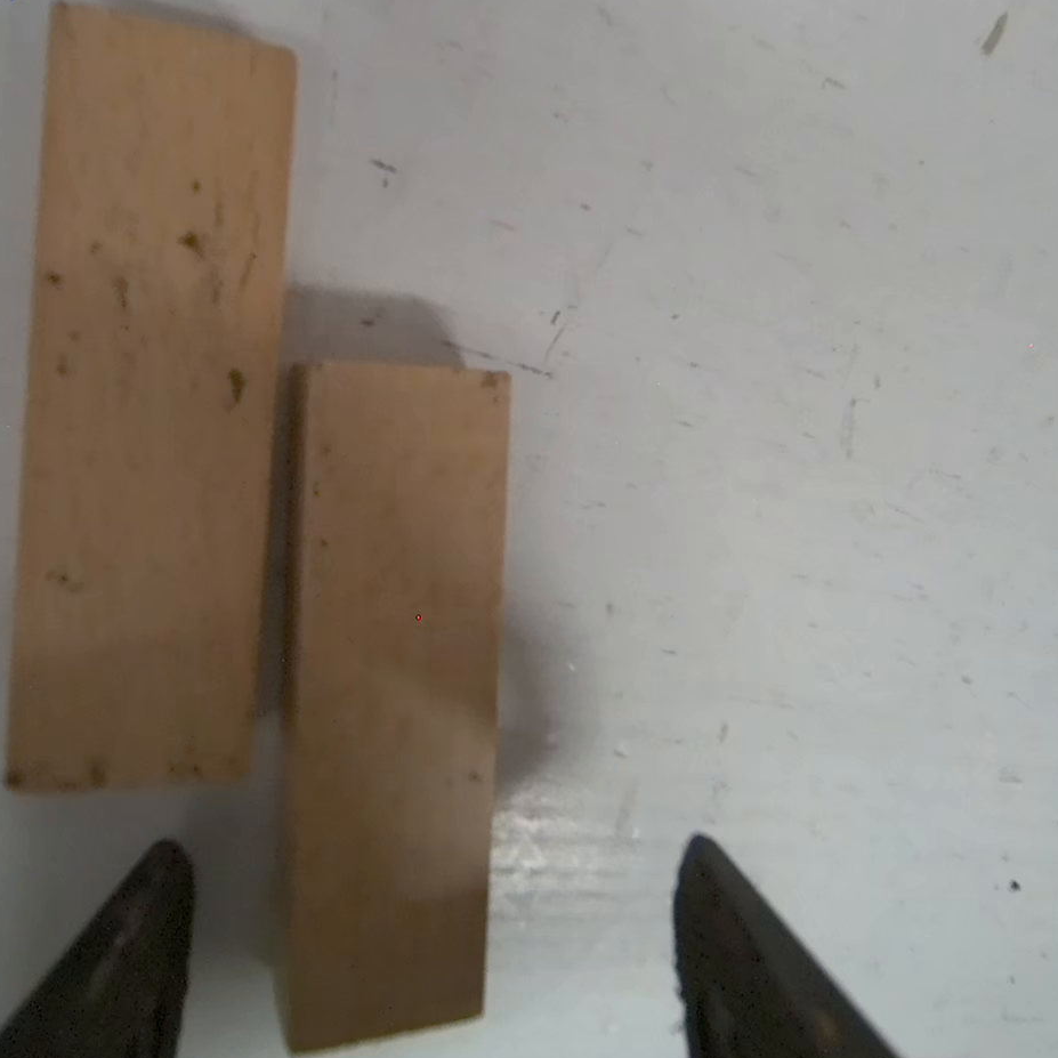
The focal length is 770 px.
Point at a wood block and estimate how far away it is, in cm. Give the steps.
Pixel: (169, 103)
Opposite edges: (27, 395), (274, 410)
Size in the image = √((274 - 27)² + (410 - 395)²) = 247 px
Physical size ≈ 2.4 cm
Depth = focal length × physical size / size in the image = 770 × 2.4 / 247 = 7.5 cm
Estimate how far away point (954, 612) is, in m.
0.133
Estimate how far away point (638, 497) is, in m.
0.114
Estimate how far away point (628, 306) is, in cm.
11.1
